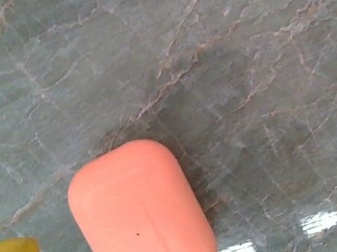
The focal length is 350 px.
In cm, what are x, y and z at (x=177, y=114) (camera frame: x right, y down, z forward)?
(0.4, -0.5, 14.2)

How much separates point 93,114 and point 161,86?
0.098ft

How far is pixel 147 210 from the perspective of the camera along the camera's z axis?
0.130 meters

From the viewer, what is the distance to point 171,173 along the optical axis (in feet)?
0.432

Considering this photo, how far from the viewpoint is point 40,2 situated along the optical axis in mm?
142

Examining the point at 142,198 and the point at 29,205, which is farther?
the point at 29,205

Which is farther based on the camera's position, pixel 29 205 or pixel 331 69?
pixel 29 205

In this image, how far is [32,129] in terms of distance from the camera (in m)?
0.150

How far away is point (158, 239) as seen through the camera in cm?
13.0

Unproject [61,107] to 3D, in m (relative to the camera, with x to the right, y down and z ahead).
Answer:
(-0.043, -0.007, 0.147)

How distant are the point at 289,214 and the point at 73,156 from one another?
92mm

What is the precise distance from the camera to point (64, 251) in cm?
15.6

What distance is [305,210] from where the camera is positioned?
0.141 metres

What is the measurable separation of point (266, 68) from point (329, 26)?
0.029 metres

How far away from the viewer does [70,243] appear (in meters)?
0.155

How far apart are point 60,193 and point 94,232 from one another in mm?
28

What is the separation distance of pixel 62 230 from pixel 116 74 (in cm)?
7.1

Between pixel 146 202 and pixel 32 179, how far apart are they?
0.178ft

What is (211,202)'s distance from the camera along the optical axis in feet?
0.477

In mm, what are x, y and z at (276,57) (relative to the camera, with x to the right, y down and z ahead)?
(42, -27, 135)
